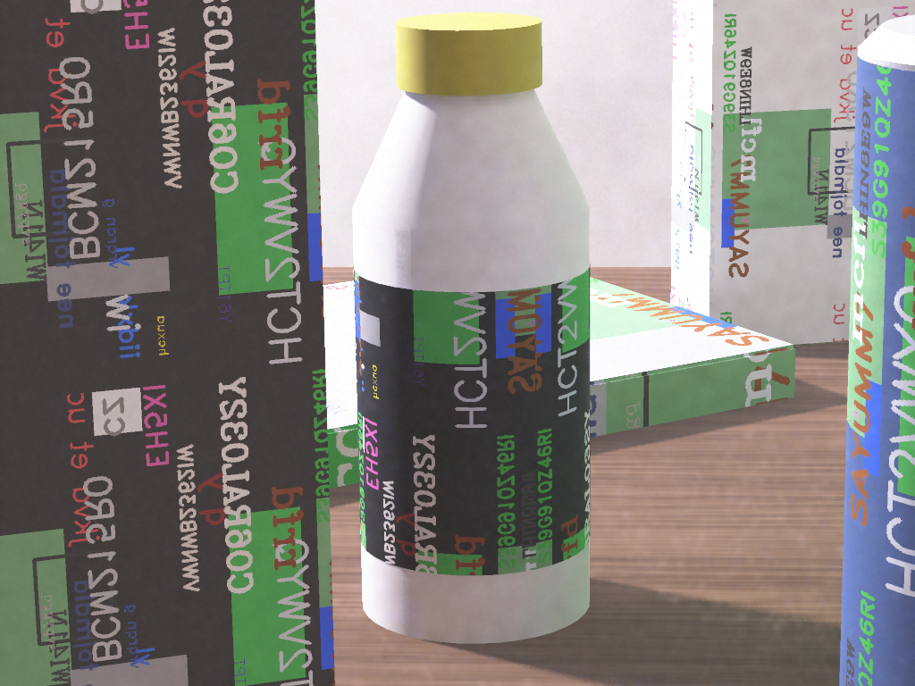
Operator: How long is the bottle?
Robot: 13.0 centimeters
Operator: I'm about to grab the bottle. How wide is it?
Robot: 4.8 centimeters
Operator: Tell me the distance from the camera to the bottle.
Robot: 47.8 centimeters
